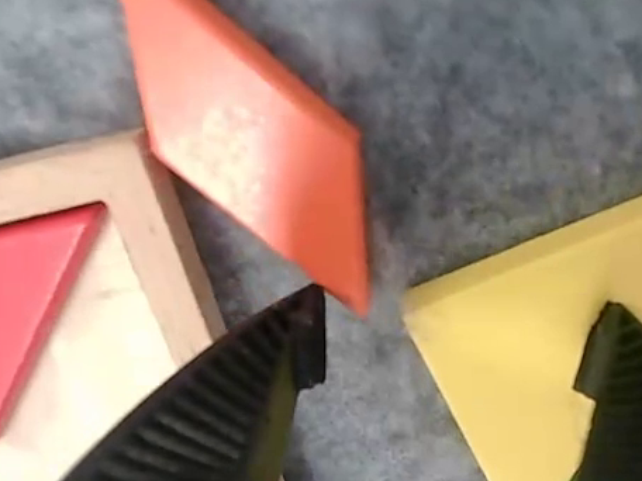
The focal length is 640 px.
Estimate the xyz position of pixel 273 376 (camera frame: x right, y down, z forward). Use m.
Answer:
(-0.007, 0.021, 0.101)

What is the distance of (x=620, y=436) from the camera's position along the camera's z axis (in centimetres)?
8.7

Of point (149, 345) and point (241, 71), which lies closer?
point (241, 71)

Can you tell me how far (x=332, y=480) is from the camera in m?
0.154

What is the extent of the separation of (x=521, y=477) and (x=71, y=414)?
10.0 cm

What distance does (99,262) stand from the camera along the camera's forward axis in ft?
0.427

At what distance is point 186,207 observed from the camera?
0.409ft

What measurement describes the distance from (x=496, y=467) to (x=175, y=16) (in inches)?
4.45

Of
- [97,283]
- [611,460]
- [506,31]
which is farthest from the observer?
[97,283]

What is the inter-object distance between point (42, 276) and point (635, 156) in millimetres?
111

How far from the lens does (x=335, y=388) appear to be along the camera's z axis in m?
0.142

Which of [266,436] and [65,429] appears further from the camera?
[65,429]

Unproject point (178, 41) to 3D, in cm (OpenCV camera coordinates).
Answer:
(-2.3, -3.2, 10.1)

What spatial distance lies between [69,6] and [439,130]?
0.067 metres

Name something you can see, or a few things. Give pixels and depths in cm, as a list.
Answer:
- orange parallelogram [251, 139]: 10.8 cm
- yellow triangle [566, 311]: 12.3 cm

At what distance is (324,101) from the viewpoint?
113 mm

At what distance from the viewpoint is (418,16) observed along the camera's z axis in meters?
0.105

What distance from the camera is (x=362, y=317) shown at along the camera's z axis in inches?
5.23
